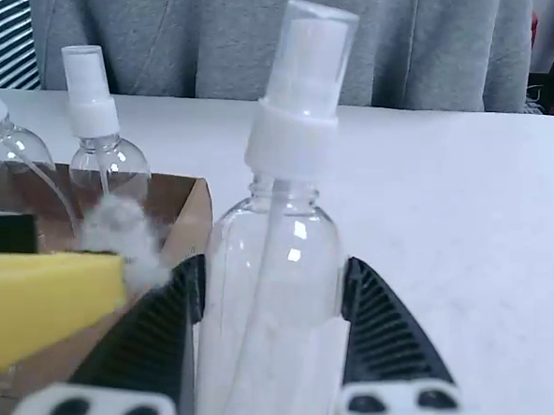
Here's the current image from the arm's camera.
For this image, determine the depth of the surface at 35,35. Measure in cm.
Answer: 45.7 cm.
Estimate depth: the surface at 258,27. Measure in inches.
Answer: 15.5 in.
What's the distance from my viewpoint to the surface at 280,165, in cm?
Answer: 10.2 cm.
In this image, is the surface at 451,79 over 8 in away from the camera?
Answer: Yes.
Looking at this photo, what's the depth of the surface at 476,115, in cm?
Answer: 43.8 cm.
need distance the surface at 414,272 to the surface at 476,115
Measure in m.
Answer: 0.234 m.
